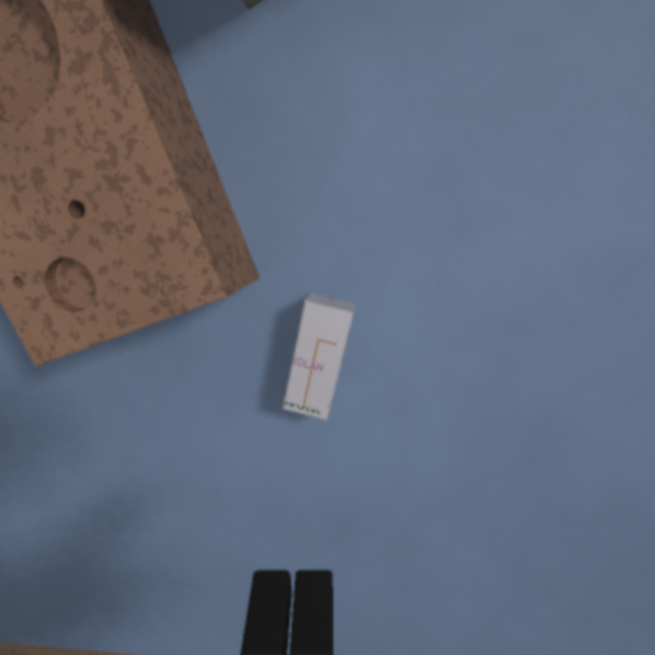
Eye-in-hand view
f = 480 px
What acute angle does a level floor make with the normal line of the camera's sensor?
74 degrees

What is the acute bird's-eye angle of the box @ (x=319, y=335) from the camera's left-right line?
78 degrees

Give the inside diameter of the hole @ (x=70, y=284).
0.020 meters

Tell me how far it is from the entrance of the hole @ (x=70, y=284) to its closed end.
0.006 meters

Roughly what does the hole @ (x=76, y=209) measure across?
0.007 meters

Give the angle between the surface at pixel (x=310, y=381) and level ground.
0 degrees

